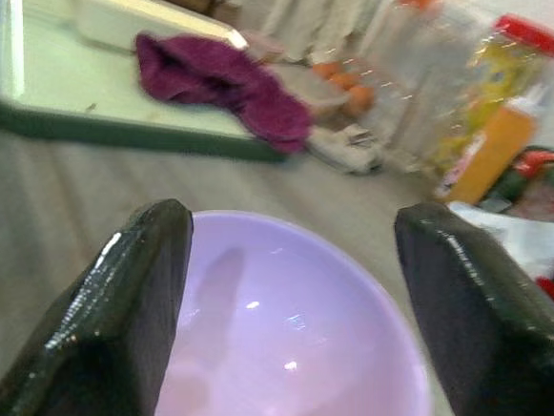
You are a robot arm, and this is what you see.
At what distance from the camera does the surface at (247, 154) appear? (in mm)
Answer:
Approx. 398 millimeters.
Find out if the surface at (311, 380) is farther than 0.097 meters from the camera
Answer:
Yes.
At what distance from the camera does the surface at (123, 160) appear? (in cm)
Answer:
Approx. 32.1 centimeters.
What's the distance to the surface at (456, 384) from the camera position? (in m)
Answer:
Approx. 0.071 meters.
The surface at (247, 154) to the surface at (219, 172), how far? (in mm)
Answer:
Approx. 47 millimeters.
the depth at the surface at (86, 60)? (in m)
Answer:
Approx. 0.405 meters.
